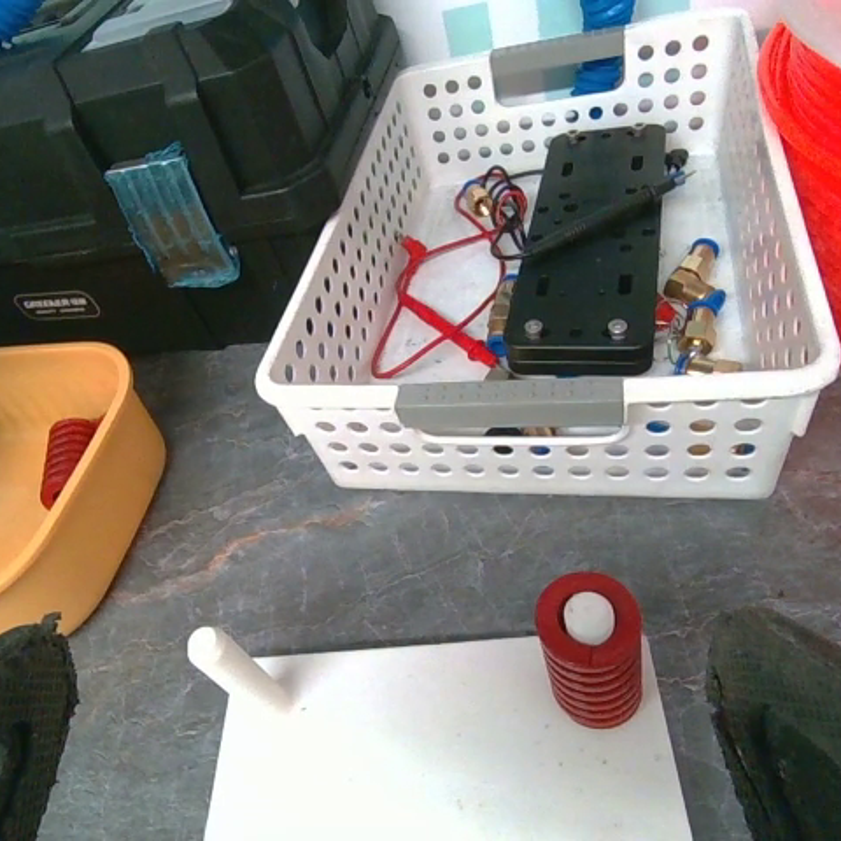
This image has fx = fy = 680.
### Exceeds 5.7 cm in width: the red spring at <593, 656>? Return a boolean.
false

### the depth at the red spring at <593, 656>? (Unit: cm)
18.9 cm

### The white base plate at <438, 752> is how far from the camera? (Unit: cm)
23.1 cm

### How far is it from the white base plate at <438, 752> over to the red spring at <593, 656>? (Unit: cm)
7.5 cm

